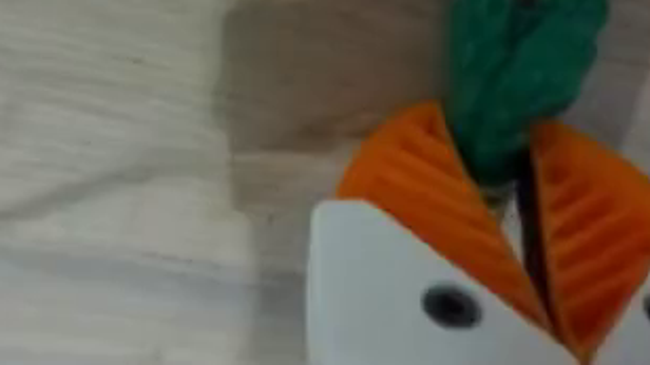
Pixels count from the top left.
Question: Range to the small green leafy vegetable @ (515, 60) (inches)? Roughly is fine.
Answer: About 7 in.

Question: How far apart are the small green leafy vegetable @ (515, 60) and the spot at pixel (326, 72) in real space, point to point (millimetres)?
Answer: Best guess: 45 mm.

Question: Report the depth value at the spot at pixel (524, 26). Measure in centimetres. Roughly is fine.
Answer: Depth: 19 cm.

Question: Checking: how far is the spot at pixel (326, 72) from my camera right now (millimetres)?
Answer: About 189 mm.

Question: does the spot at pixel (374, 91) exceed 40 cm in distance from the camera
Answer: no

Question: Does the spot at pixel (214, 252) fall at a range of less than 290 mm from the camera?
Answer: yes

